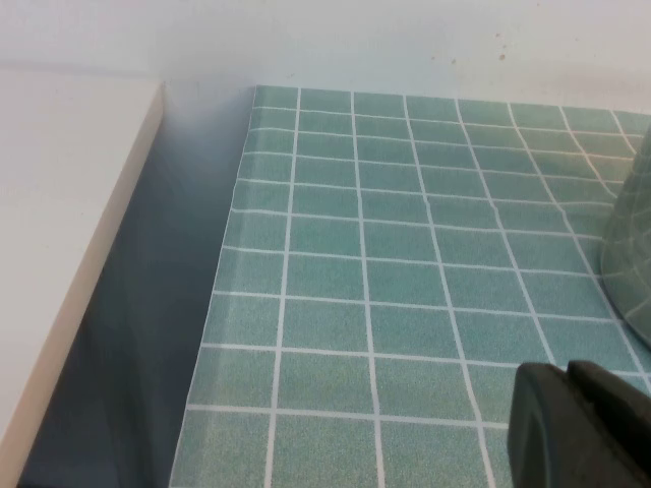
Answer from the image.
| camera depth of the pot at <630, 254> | 34.2cm. |
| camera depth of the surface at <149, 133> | 51.1cm. |
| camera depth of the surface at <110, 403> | 77.8cm. |
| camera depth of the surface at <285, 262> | 36.5cm. |
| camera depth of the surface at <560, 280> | 37.8cm. |
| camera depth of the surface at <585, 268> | 38.9cm. |
